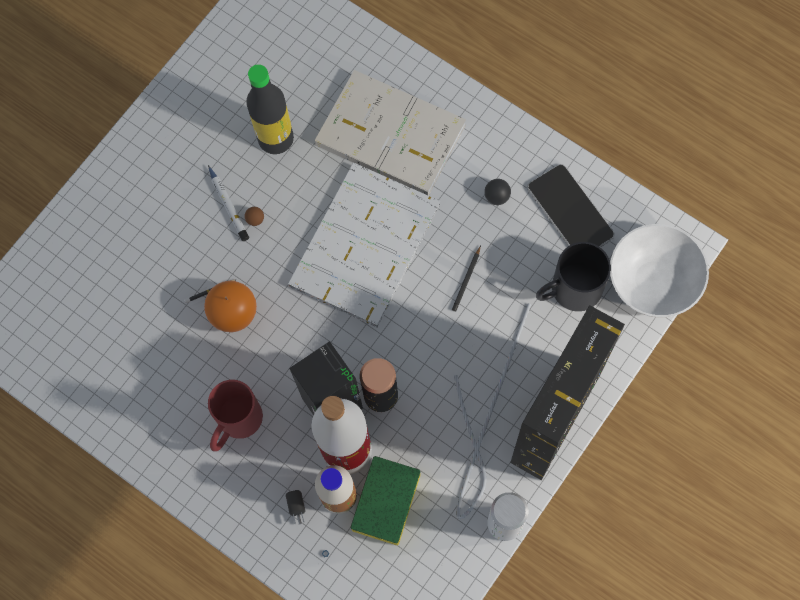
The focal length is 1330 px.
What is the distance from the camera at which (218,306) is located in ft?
6.707

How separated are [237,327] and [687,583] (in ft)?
4.195

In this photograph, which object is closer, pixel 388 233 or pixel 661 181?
pixel 388 233

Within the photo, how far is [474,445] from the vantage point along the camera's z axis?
2.038 m

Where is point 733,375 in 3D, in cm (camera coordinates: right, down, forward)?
(73.9, 16.7, 295.7)

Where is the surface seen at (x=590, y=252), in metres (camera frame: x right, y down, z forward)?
(0.294, -0.073, 2.060)

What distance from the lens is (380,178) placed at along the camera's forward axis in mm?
2161

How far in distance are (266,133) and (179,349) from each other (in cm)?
36.8

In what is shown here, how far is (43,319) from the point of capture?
2.121m

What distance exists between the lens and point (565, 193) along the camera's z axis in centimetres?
215.3

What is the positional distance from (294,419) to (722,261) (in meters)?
1.351

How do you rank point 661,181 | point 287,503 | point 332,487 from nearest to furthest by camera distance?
1. point 332,487
2. point 287,503
3. point 661,181

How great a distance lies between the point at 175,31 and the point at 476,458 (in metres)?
1.643

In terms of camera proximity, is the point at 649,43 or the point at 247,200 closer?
the point at 247,200

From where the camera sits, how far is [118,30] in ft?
10.664

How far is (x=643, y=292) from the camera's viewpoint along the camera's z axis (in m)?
2.105

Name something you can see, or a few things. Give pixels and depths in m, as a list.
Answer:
- book (390, 132): 2.178 m
- mug (579, 275): 2.116 m

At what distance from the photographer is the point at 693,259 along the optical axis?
2.094 m
